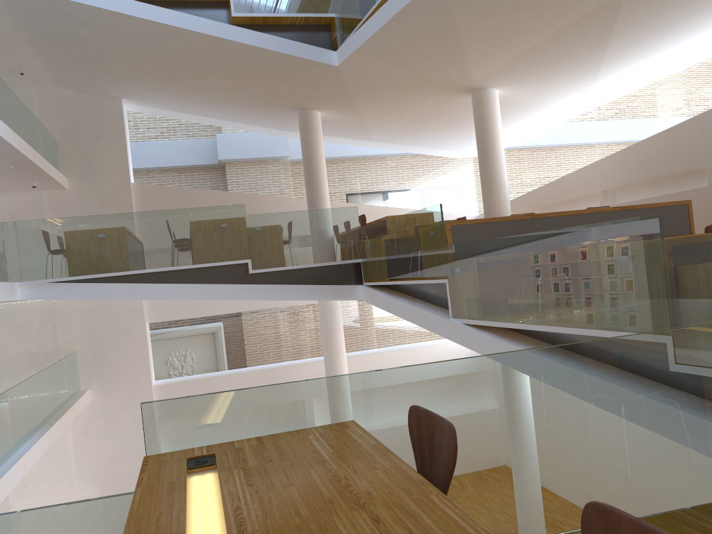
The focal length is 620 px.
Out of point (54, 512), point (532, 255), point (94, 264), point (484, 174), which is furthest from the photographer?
point (484, 174)

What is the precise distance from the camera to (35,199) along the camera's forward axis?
11.9 m

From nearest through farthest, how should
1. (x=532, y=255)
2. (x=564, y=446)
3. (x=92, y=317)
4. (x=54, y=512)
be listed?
(x=54, y=512) < (x=564, y=446) < (x=532, y=255) < (x=92, y=317)

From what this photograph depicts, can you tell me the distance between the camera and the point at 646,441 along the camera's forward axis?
2.61m

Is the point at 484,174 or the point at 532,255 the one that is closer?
the point at 532,255

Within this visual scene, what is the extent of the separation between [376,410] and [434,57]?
23.0ft

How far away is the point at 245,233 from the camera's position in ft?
27.9

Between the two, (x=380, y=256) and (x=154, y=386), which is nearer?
(x=380, y=256)

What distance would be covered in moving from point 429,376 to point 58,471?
1173 cm

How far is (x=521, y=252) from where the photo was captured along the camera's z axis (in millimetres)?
5251

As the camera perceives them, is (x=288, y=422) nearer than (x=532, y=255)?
Yes

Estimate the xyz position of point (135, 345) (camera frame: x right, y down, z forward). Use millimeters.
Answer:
(-4351, 1560, 12192)

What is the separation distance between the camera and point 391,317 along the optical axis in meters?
14.0

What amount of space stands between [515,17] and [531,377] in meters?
5.72

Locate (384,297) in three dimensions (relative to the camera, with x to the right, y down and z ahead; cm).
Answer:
(38, 40, 812)

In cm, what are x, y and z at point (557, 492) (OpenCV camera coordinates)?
(83, 92, 253)

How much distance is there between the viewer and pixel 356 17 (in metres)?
8.21

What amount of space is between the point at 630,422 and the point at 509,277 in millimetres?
2923

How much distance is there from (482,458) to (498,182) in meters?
7.84

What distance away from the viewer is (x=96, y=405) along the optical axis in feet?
39.3

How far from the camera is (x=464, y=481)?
245cm

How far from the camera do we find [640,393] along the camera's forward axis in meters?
2.61

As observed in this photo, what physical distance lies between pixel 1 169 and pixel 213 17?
410 cm
